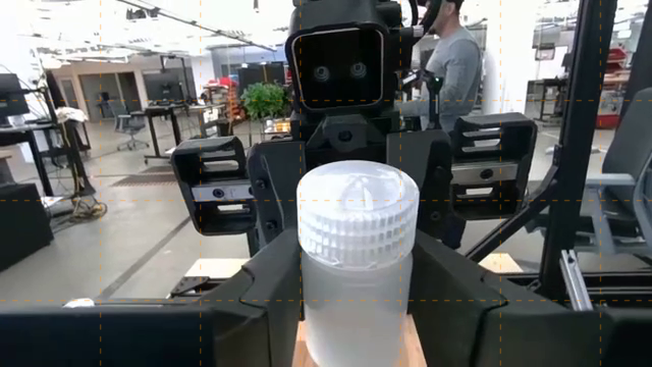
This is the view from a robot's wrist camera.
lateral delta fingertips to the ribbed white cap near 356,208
left 0.3 centimeters

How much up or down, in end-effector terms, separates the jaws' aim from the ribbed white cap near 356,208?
up 2.3 centimeters

